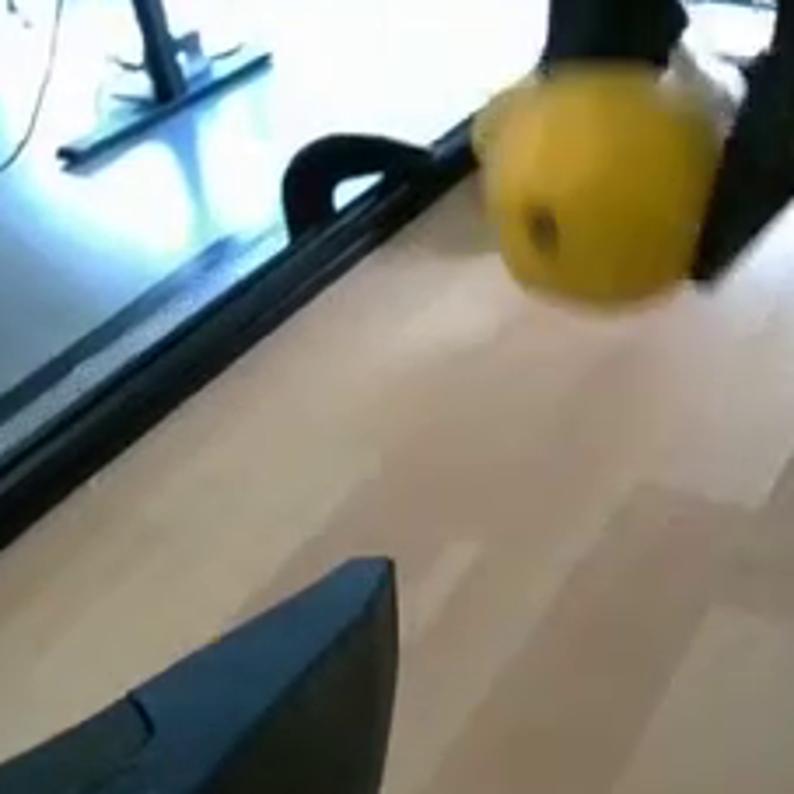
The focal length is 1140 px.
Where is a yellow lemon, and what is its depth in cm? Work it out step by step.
Position in the image: (599, 159)
Edge pixels: (601, 64), (601, 302)
Size in pixels = 302 - 64 = 238 px
Real size ~ 4.7 cm
Distance = focal length * real size / size in pixels = 1140 * 4.7 / 238 = 22.5 cm
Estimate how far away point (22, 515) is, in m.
0.412
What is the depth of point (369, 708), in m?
0.096
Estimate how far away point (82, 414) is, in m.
0.442
